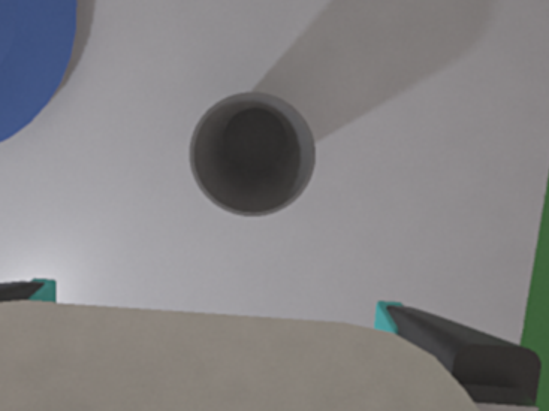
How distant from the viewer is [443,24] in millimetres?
370

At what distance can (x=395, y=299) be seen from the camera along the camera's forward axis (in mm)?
433

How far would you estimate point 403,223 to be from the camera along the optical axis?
16.29 inches

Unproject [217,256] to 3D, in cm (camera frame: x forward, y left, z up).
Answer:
(41.9, 5.2, -4.6)

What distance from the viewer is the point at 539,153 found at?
39.9 centimetres

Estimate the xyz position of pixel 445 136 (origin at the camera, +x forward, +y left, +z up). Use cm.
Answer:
(39.4, -14.1, 5.8)

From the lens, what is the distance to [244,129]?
0.384 meters

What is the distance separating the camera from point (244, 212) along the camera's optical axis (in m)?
0.316

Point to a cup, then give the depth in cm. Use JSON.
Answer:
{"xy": [252, 154], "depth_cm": 39.0}

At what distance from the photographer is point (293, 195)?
0.314 metres

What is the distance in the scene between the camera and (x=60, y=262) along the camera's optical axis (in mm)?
418
